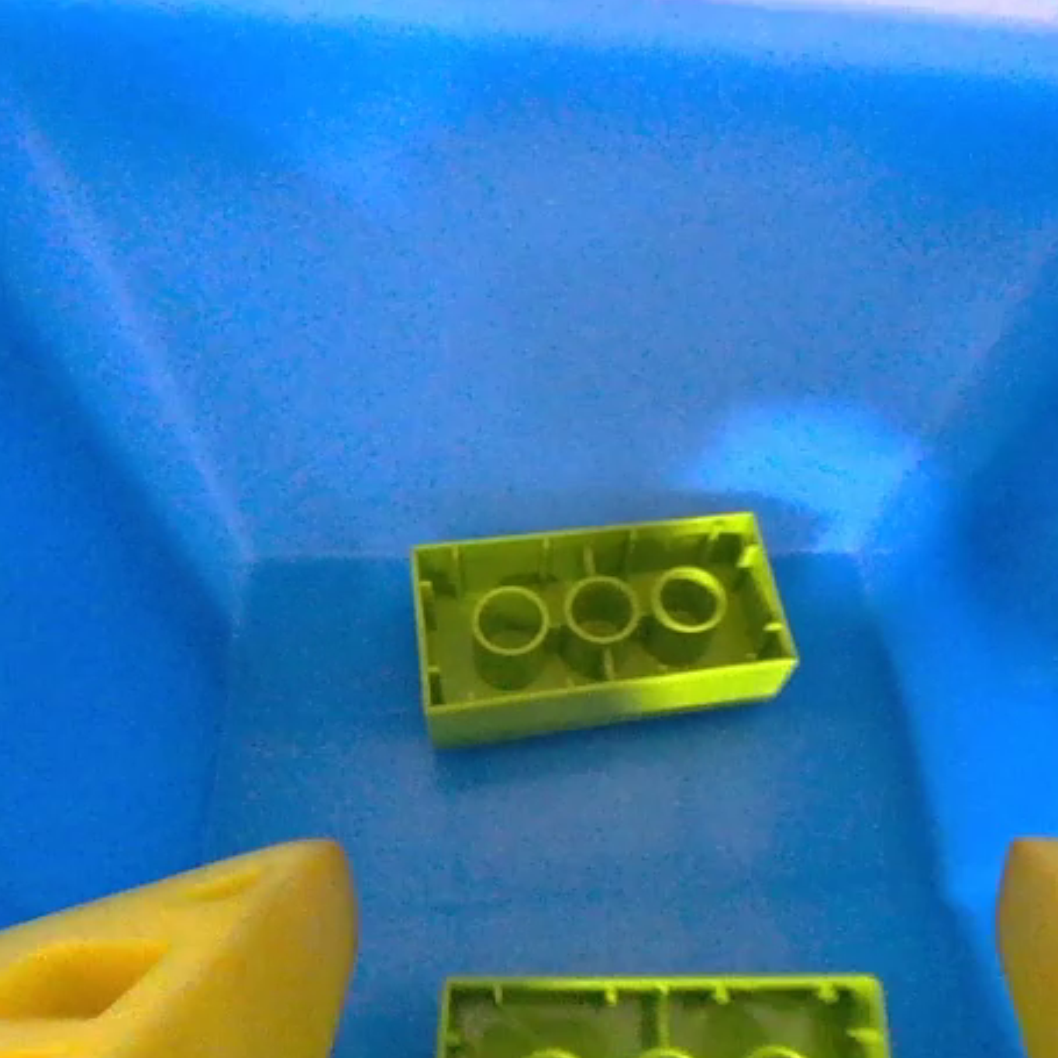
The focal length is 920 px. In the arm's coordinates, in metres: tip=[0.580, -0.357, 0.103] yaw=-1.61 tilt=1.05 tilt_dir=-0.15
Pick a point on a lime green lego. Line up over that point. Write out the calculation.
Lime green lego: at (547, 631)
Going straight down, the gripper lands at: (615, 967)
Gap right in the image ~ -0.013 m
Gap up in the image ~ 0.053 m
Image right, in the arm's axes = (cos(yaw), sin(yaw)) = (cos(-1.61), sin(-1.61)) = (-0.039, -0.999)
Image up, in the arm's axes = (-sin(yaw), cos(yaw)) = (0.999, -0.039)
Move = gap right * image right + gap up * image up = -0.013 * (-0.039, -0.999) + 0.053 * (0.999, -0.039) = (0.053, 0.011) m
Target = tip + move = (0.580, -0.357) + (0.053, 0.011) = (0.633, -0.346) m
Length of the move = sqrt(0.053**2 + 0.011**2) = 0.054 m
Lined up already (within 0.02 m)? 0.054 >= 0.02, so no
